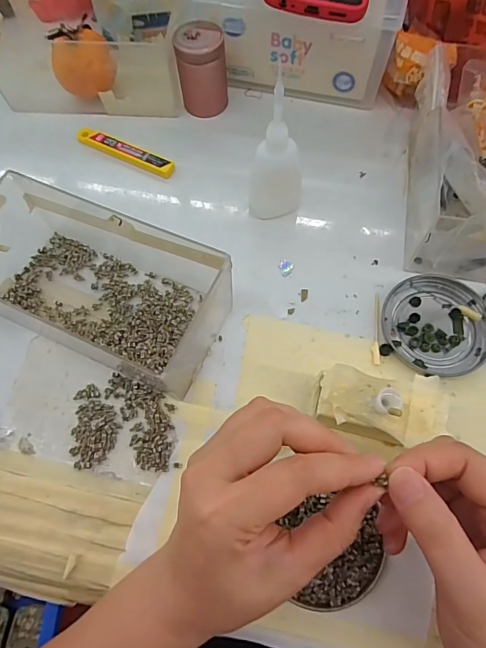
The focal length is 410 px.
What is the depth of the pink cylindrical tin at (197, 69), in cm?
38.4
